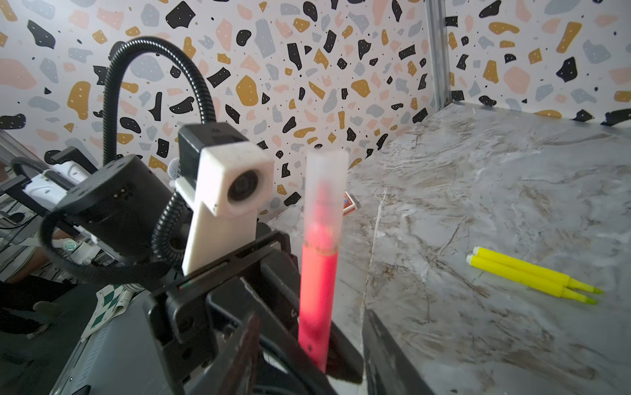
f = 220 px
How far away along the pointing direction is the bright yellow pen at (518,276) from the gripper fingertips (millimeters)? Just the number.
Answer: 153
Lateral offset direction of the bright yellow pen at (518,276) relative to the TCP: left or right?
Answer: right
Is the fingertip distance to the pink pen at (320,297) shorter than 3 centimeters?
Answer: yes
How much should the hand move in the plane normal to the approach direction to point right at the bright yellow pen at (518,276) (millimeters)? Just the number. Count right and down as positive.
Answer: 279, 135
